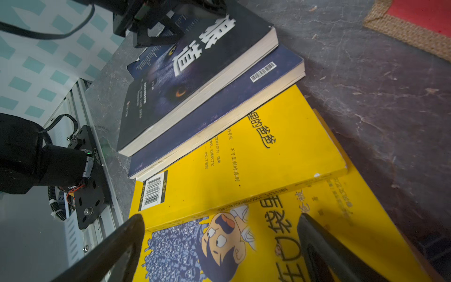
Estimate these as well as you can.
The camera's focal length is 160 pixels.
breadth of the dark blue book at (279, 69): 3.7 centimeters
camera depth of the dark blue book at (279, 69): 14.2 centimeters
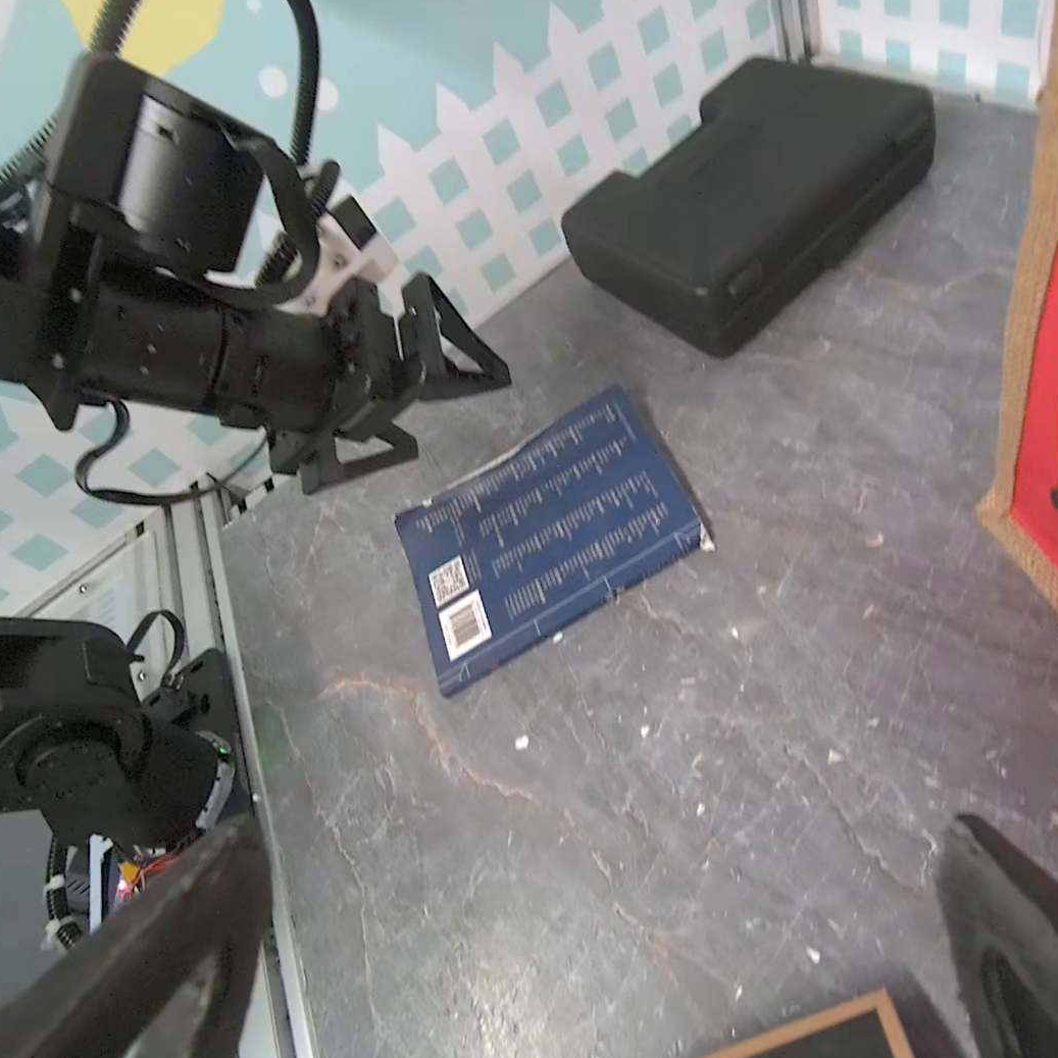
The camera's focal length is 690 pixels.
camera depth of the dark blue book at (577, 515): 44.8 centimeters
